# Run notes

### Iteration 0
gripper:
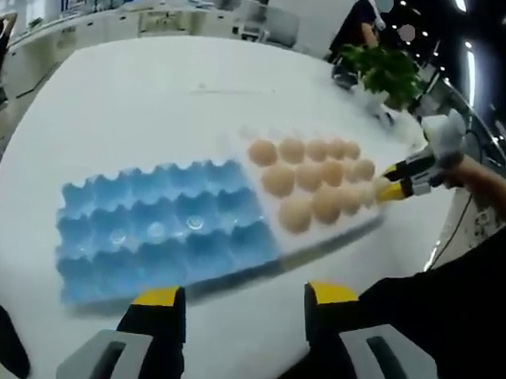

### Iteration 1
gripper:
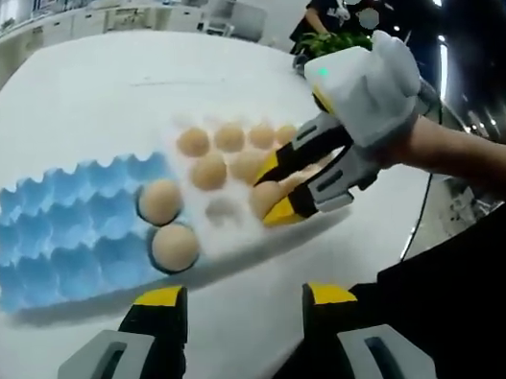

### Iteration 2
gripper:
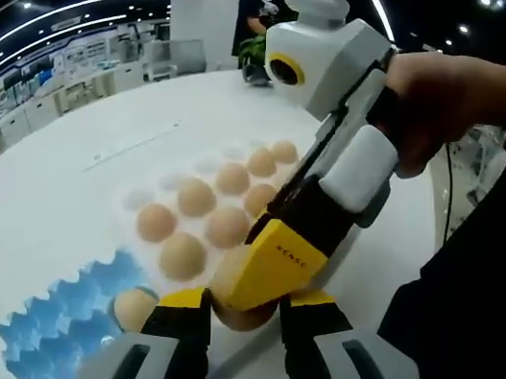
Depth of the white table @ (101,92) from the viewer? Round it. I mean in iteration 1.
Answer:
11 inches

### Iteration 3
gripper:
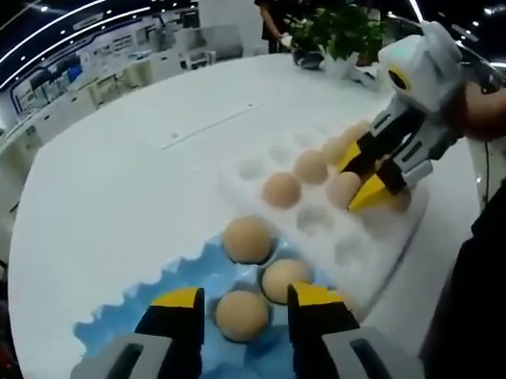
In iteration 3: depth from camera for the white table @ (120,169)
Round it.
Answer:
13 inches
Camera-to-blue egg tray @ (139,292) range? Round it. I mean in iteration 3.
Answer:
6 inches

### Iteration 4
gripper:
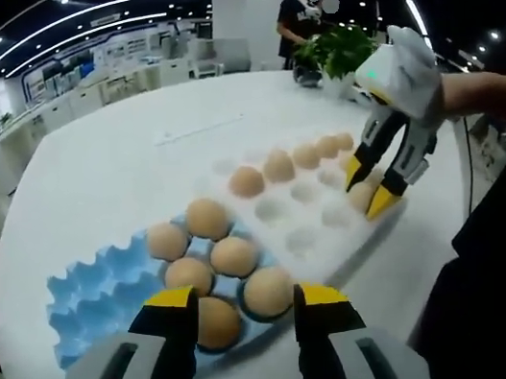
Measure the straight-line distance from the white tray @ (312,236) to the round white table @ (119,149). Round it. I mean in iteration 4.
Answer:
17 inches
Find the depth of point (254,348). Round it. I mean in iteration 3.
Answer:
5 inches
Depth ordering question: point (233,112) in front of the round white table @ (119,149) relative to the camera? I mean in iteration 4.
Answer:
no
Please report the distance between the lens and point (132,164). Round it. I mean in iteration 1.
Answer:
8 inches
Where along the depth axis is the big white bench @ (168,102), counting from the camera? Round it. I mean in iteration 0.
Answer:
14 inches
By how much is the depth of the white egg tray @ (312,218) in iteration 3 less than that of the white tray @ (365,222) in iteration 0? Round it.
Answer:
3 inches
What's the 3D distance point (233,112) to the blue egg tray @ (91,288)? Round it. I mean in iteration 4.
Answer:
20 inches
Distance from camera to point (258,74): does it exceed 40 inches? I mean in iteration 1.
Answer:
no
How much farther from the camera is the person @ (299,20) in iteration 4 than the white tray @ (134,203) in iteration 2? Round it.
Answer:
35 inches
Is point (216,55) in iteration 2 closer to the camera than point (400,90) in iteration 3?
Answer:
no
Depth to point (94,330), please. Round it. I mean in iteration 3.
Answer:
5 inches
